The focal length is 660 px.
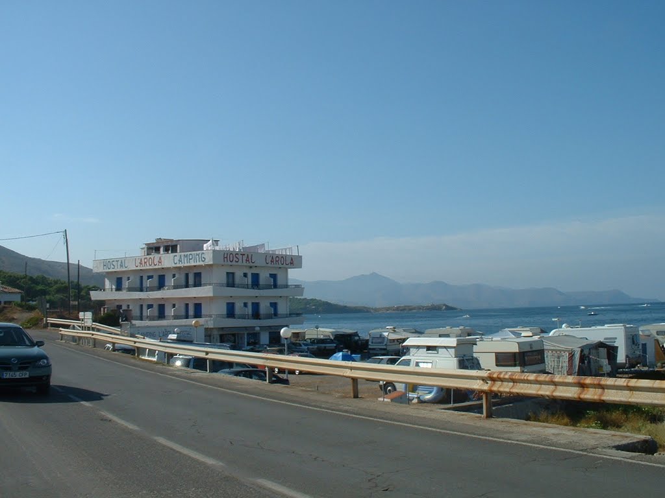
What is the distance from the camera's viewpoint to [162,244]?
226 ft

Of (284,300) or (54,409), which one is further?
(284,300)

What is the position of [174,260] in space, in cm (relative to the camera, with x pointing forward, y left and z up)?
(6241, 1491, -107)

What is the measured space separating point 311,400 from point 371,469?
6712 millimetres

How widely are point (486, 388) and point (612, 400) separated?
2246 mm

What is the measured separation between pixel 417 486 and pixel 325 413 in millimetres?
5629

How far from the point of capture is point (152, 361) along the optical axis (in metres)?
25.7

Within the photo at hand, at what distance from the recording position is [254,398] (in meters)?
14.8

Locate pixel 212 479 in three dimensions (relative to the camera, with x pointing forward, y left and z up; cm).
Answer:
(732, 133, -255)

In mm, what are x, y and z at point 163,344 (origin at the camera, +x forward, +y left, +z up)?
(23656, 6022, -3423)

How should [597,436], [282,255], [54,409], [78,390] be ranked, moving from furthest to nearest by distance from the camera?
[282,255], [78,390], [54,409], [597,436]

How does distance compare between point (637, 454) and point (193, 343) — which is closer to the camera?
point (637, 454)

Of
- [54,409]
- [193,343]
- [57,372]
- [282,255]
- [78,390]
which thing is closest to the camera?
[54,409]

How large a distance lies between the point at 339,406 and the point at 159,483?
6592 millimetres

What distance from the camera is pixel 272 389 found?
16.5 metres

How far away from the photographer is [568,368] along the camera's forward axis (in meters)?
31.6

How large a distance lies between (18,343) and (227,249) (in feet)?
155

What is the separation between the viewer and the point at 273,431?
34.2 ft

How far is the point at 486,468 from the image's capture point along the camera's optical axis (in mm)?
7730

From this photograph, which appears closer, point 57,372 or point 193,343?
point 57,372

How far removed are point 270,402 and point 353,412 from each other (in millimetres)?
2305

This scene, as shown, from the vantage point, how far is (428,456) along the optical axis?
27.8 ft

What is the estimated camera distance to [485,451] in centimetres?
869
